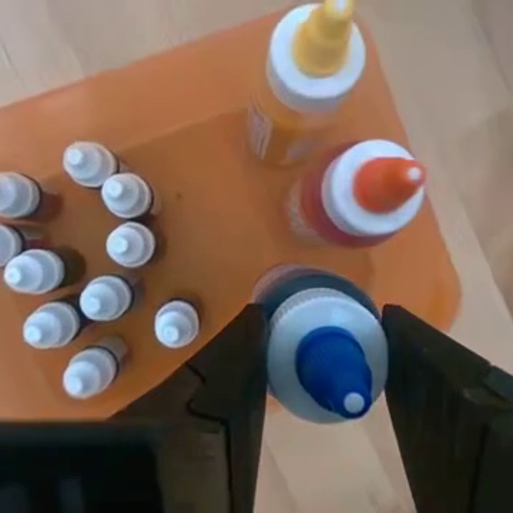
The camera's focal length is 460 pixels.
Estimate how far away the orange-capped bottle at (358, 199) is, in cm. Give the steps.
True span ≈ 2.8 cm
Edges: (329, 159), (387, 239)
Span in pixels = √((387 - 329)² + (239 - 159)²) = 99 px
Distance = focal length · true span / span in pixels = 460 · 2.8 / 99 = 13.0 cm
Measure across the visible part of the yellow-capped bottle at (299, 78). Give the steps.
True span ≈ 2.4 cm
Edges: (266, 68), (346, 93)
Span in pixels = √((346 - 266)² + (93 - 68)²) = 84 px
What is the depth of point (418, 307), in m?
0.233
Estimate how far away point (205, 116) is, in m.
0.218
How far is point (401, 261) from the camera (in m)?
0.231
